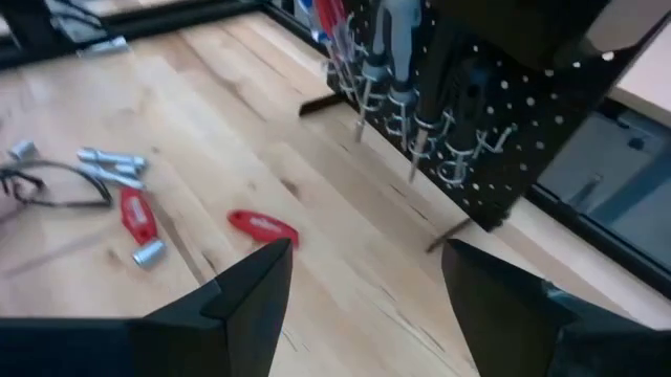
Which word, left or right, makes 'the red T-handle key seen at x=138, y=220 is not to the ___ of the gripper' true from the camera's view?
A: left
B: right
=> B: right
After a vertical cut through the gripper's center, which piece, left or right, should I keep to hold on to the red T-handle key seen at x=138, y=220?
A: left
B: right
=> A: left
